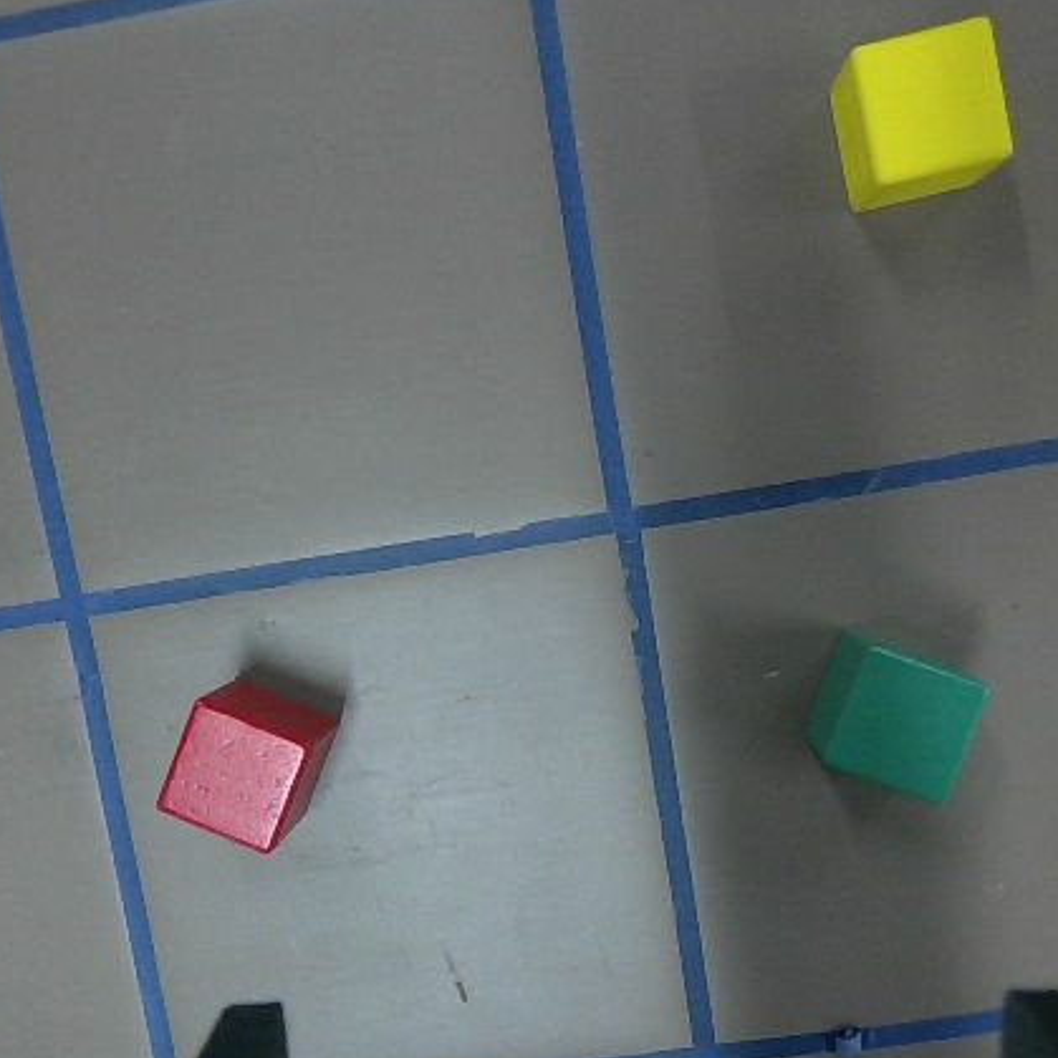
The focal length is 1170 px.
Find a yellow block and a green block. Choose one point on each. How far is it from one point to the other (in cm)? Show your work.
Yellow block: pixel (917, 99), depth ≈ 41.8 cm
Green block: pixel (895, 723), depth ≈ 44.3 cm
Gap across the image ≈ 22.6 cm
Depth gap = 44.3 - 41.8 = 2.5 cm
Straight-line distance = √(gap across the image² + depth gap²) = √(22.6² + 2.5²) = 22.7 cm
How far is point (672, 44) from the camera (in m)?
0.467
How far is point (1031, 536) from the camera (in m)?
0.483
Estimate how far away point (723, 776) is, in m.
0.502
